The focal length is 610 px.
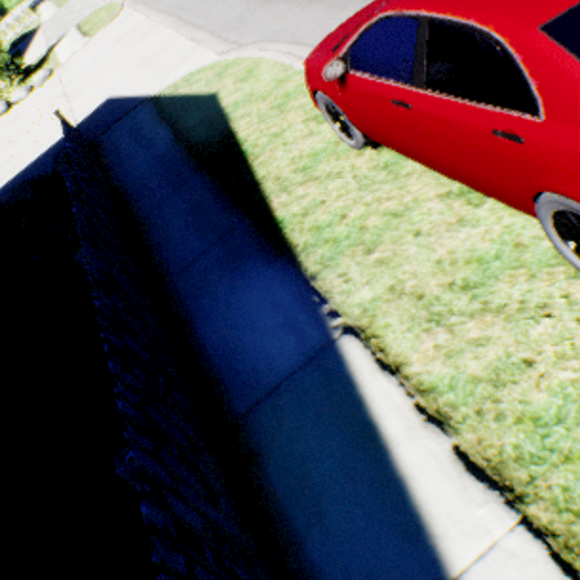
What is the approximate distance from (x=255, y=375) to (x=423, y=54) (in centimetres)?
269

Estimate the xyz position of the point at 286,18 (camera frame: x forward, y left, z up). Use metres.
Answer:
(10.15, 0.07, 4.82)

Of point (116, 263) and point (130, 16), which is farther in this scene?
point (130, 16)

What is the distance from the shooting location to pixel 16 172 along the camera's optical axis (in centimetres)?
1330

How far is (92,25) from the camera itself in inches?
831

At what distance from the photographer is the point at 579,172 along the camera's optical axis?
3.19 m

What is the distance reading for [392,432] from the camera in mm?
3987

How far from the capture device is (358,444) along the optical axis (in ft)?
13.3

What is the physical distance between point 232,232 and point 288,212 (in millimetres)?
692

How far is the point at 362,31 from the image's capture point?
4.60m

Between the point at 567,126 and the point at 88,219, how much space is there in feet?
15.3

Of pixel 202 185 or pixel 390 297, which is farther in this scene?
pixel 202 185

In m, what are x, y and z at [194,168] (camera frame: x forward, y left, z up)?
(7.97, 1.30, 1.67)

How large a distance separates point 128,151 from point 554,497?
834 cm

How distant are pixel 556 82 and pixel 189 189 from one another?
5.28m

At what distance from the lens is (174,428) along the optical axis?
4.06 meters

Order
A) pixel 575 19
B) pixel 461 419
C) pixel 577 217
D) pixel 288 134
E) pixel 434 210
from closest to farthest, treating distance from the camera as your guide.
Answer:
pixel 575 19, pixel 577 217, pixel 461 419, pixel 434 210, pixel 288 134

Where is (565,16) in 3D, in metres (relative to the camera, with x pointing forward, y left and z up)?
(3.11, -1.42, 1.43)

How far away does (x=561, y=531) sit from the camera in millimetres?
3200

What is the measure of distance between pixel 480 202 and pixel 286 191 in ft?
7.26

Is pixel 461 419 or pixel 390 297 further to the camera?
pixel 390 297

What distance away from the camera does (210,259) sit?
6325 millimetres

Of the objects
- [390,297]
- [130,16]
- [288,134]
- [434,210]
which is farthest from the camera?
[130,16]
